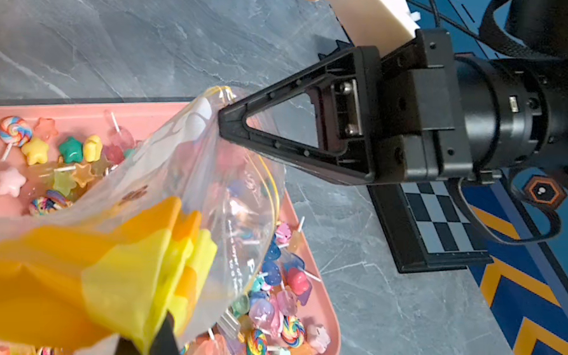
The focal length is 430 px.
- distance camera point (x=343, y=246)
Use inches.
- Its depth is about 23 in.
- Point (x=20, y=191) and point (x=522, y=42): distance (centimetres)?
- About 34 cm.
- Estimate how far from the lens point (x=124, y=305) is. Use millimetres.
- Approximately 90 mm.
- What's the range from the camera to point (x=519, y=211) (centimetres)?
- It's 78 cm away.
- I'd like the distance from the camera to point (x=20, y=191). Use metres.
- Roughly 0.31 m.
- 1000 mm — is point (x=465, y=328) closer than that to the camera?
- yep
